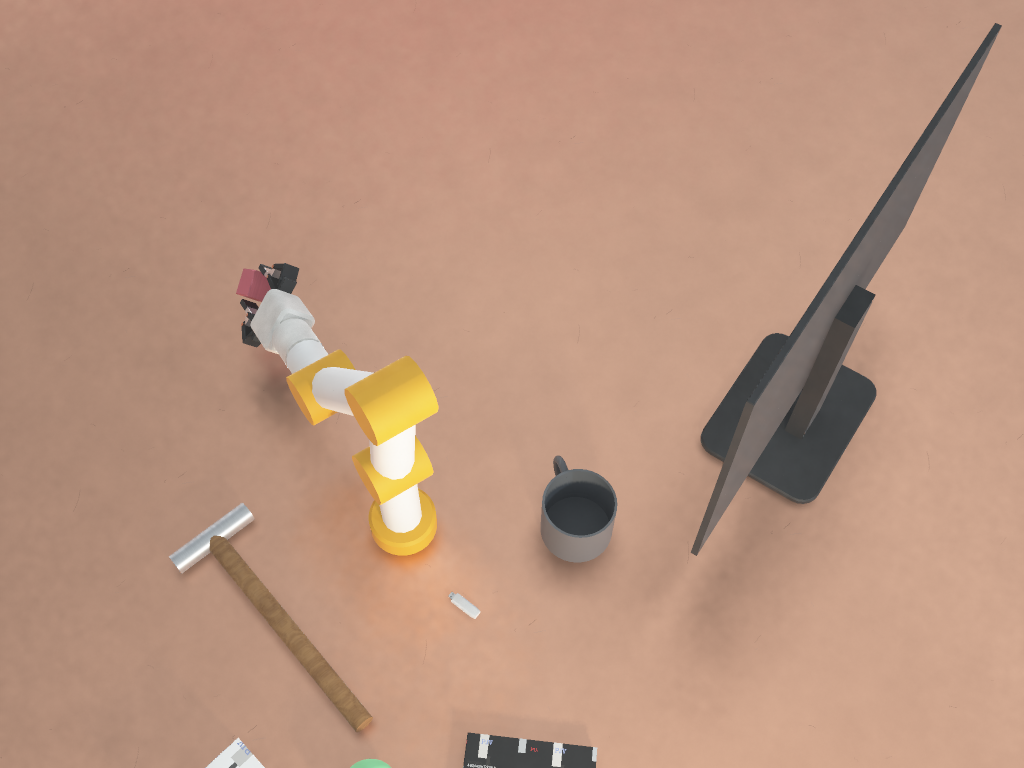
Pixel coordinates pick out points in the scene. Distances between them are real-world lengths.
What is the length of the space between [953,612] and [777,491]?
0.255 meters

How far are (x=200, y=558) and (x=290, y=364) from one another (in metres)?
0.274

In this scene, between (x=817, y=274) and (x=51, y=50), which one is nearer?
(x=817, y=274)

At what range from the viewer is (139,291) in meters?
1.651

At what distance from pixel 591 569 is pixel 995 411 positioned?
23.56 inches

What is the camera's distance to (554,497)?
146.5 centimetres

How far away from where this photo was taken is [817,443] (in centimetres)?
152.3

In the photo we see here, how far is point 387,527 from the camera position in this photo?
143.1 centimetres

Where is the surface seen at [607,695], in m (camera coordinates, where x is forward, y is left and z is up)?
(1.364, -0.113, -0.368)

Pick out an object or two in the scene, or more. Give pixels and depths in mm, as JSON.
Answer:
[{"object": "plug", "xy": [464, 605], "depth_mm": 1410}, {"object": "mug", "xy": [577, 513], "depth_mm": 1477}]

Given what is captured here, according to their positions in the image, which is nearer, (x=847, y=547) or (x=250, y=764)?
(x=250, y=764)

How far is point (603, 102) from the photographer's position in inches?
72.42

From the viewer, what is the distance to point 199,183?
1752 mm

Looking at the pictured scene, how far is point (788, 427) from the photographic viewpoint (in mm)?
1522

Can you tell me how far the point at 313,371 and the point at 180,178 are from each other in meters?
0.590

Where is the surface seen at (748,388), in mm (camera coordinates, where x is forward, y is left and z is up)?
(1564, -320, -6)

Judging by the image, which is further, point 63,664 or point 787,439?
point 787,439

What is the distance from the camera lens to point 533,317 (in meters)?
1.632
